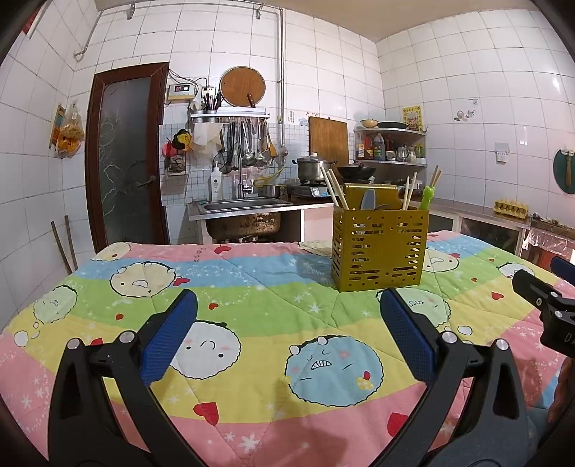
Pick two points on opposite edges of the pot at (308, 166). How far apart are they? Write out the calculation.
Actual size ≈ 18.1 cm
Edge pixels: (313, 154), (314, 180)
Size in the image = √((314 - 313)² + (180 - 154)²) = 26 px
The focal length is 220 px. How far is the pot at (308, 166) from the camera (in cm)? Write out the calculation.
Distance from the camera = focal length × actual size / size in the image = 220 × 18.1 / 26 = 153.2 cm
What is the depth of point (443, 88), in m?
1.424
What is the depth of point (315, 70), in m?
1.697
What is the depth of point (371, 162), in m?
1.965
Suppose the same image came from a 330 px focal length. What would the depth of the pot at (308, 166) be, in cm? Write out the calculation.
Distance from the camera = focal length × actual size / size in the image = 330 × 18.1 / 26 = 229.7 cm
